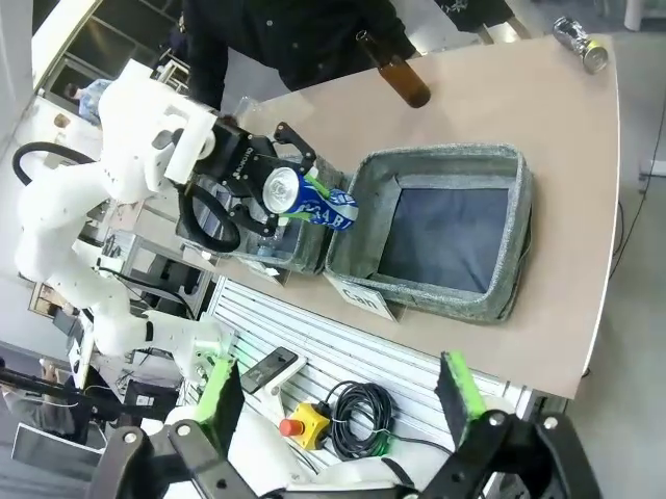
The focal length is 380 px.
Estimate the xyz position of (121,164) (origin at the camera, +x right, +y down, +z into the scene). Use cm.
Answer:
(-27.1, -11.8, 41.6)

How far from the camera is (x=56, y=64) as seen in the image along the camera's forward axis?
429.6 cm

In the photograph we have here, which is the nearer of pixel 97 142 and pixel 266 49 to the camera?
pixel 266 49

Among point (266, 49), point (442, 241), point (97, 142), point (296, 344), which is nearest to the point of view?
point (442, 241)

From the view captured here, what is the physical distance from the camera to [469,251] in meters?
0.52

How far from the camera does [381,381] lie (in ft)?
2.32

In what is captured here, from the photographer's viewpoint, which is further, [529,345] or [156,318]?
[156,318]

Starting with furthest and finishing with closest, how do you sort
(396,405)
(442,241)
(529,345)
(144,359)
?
1. (144,359)
2. (396,405)
3. (442,241)
4. (529,345)

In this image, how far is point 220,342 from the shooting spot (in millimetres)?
1097

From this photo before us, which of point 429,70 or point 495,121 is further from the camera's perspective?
point 429,70

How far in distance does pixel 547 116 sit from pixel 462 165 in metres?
0.17

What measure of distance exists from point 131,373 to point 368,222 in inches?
92.21

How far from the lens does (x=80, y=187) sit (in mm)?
466

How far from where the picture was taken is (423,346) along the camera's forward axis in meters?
0.53

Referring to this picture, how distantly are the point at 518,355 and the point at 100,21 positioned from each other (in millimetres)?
7134

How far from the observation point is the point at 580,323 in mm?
386

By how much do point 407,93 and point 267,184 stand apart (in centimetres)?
39.5

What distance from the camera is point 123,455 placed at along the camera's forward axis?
0.08 meters

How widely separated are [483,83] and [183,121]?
53.0 cm

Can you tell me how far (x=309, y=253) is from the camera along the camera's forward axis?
2.258 feet

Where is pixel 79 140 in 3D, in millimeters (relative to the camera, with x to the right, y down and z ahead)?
(-3348, -1532, 3971)

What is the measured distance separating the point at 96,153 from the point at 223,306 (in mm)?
4301

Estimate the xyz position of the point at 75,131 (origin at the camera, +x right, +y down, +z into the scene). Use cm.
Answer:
(-337.5, -164.3, 388.0)
